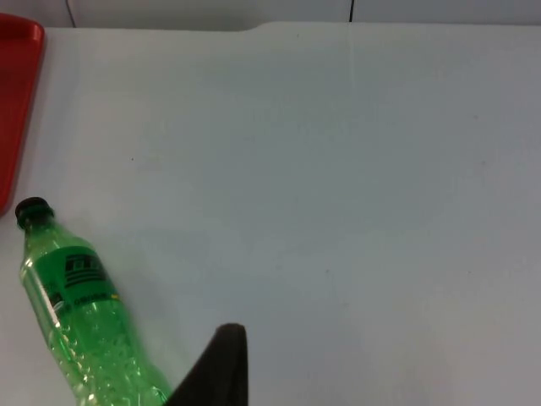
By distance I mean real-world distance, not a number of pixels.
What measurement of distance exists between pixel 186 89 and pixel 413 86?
281mm

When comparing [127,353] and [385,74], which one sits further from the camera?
[385,74]

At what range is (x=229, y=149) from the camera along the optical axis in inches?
22.38

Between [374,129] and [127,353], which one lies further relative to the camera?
[374,129]

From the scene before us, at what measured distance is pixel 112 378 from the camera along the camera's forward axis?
0.363 metres

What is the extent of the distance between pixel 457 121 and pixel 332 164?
0.163m

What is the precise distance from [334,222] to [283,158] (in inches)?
3.99

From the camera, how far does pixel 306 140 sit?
577mm

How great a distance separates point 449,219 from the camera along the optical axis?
50.2cm

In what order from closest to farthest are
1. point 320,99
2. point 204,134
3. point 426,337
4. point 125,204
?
point 426,337, point 125,204, point 204,134, point 320,99

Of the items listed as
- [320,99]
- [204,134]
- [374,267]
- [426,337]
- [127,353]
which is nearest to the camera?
[127,353]

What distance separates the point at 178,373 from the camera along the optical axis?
15.88 inches

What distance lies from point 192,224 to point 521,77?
45.6cm

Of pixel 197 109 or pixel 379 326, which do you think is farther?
pixel 197 109

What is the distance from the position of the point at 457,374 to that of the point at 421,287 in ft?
0.262

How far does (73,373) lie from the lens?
364mm

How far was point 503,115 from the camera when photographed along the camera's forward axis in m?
0.602

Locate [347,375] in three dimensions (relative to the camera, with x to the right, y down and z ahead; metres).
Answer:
(0.061, 0.123, 0.401)

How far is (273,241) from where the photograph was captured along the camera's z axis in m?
0.486

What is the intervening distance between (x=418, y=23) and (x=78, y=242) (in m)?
0.572

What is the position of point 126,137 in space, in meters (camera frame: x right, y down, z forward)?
(-0.161, -0.090, 0.582)

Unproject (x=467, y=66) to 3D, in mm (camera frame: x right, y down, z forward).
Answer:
(253, -194, 666)

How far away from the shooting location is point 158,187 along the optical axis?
0.532m
